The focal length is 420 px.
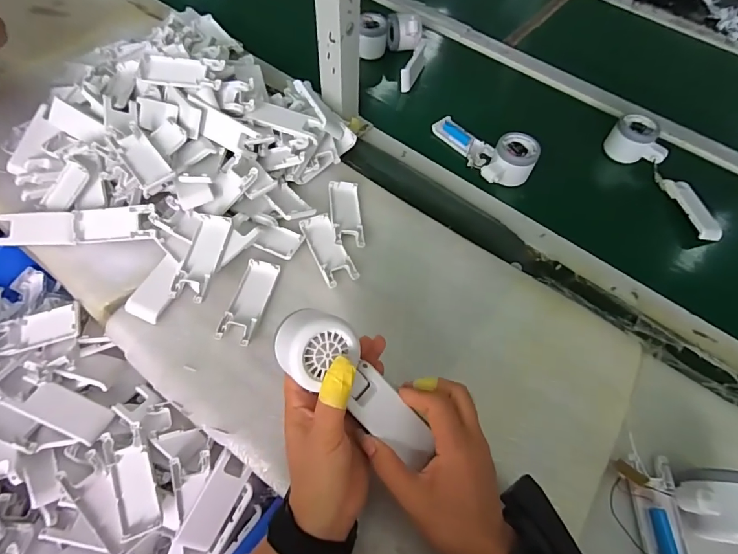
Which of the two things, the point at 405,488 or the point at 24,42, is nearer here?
the point at 405,488

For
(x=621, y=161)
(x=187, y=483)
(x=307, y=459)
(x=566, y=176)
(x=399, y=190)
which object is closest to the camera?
(x=307, y=459)

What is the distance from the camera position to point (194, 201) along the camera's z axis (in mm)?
492

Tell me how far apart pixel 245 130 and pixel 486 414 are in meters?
0.44

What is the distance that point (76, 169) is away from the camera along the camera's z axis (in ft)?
1.63

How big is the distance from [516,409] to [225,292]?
342mm

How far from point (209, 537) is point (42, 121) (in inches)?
21.32

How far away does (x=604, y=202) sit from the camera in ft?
2.21

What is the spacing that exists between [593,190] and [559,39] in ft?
1.69

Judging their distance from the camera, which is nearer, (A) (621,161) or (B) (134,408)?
(B) (134,408)

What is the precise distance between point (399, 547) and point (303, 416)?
151 mm

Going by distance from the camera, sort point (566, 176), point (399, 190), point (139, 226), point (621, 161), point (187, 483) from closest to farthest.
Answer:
point (187, 483) → point (139, 226) → point (399, 190) → point (621, 161) → point (566, 176)

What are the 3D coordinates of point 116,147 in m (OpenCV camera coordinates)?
(-0.297, -0.152, 0.490)

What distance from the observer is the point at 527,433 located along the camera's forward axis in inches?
16.27

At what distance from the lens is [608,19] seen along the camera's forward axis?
901mm

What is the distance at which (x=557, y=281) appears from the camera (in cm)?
51.8

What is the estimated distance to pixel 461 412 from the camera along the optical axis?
32.4 centimetres

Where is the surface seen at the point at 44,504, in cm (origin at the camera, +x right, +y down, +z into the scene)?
(-32.7, 22.9, 41.9)

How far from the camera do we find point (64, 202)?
509 mm

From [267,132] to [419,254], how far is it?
257 millimetres

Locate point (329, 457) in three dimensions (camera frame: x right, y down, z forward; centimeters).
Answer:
(-2.8, 13.0, 29.8)

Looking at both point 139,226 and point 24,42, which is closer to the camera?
point 139,226

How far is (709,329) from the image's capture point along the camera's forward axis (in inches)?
19.55
